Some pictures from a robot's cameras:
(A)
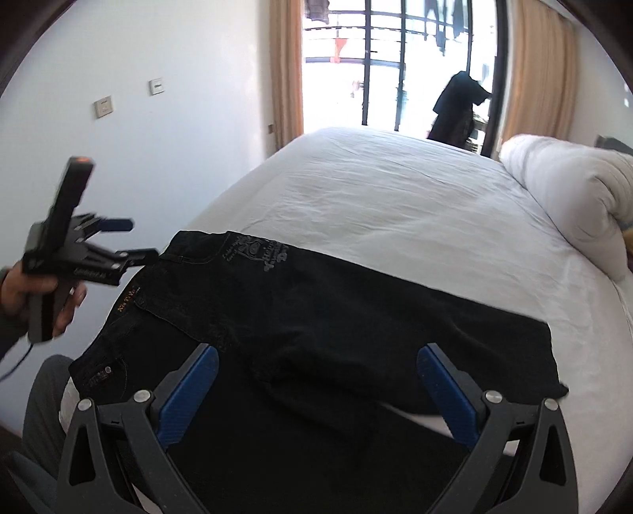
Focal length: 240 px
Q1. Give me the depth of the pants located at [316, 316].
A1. About 11.5 in

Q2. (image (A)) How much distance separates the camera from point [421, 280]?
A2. About 13.3 in

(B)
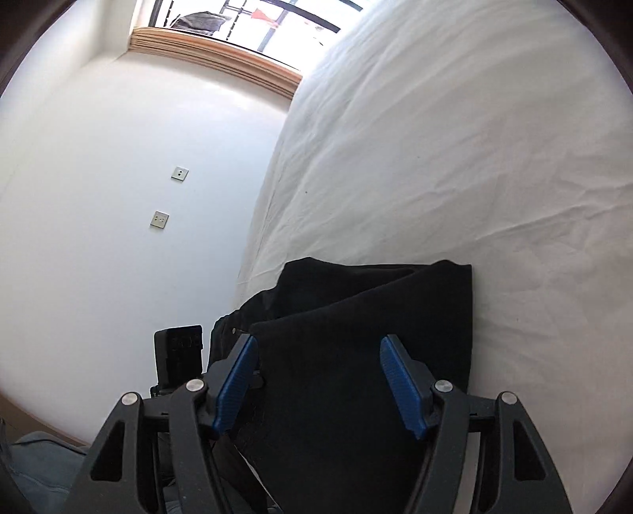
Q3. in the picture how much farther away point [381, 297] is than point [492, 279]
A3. About 1.9 in

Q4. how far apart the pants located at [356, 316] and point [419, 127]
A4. About 7.0 in

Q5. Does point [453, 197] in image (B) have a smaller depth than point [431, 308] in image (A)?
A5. Yep

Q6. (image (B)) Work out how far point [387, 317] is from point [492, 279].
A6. About 2.7 in

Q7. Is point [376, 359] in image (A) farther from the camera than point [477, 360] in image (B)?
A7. Yep

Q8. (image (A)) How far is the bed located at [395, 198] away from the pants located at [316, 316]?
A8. About 14.2 in

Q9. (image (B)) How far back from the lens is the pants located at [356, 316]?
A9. About 6.3 in

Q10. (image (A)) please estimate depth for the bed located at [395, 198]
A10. About 20.1 in

